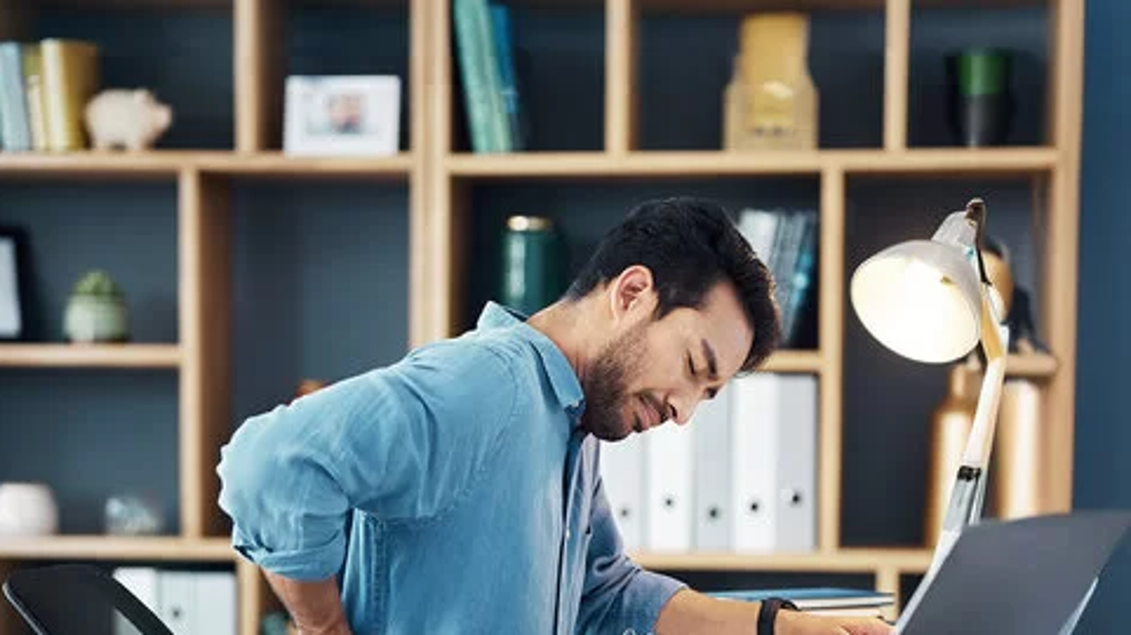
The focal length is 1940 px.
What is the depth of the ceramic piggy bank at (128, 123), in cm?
367.8
